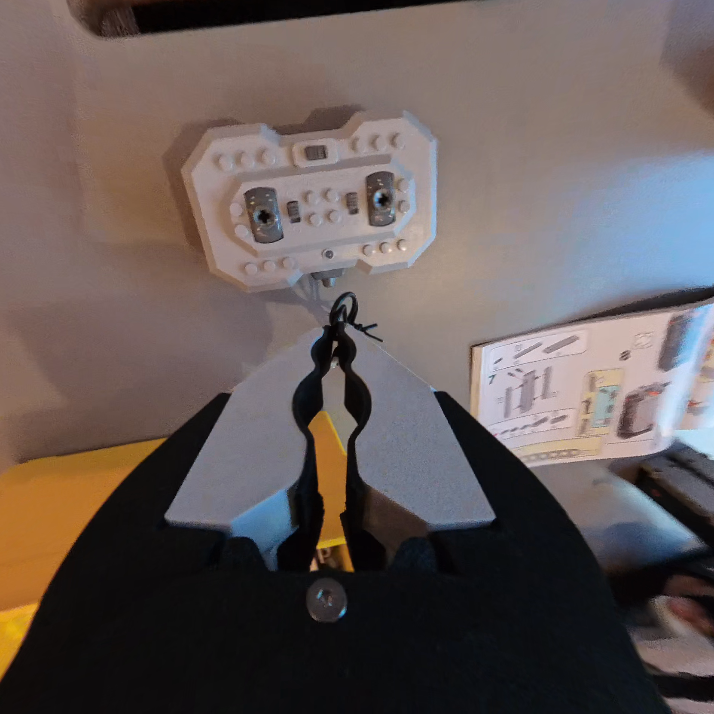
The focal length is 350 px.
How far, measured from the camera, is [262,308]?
18.9 centimetres

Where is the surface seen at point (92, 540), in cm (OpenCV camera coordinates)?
(-4.8, 3.3, 5.9)

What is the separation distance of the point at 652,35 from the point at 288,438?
0.837ft

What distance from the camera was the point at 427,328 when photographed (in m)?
0.219

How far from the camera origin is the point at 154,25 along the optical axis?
13.4 centimetres

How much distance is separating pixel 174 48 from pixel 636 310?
304 millimetres

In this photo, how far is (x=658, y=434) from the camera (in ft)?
0.932

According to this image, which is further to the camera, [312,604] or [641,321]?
[641,321]

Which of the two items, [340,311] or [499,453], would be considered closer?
[499,453]

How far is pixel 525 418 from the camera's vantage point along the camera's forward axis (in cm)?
27.0

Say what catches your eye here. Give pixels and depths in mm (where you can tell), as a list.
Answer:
- light grey studded controller (309, 201): 137 mm
- thin black cable (345, 308)

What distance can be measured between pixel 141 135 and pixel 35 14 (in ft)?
0.153

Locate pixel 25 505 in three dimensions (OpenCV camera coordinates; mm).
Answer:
(-160, 72, 156)

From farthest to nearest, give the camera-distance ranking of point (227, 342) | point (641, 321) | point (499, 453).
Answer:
1. point (641, 321)
2. point (227, 342)
3. point (499, 453)

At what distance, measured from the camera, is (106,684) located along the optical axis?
0.041 m

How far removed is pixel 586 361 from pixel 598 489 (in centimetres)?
16.0

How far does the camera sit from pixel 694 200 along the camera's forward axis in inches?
8.80

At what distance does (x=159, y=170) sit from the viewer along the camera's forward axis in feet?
0.496
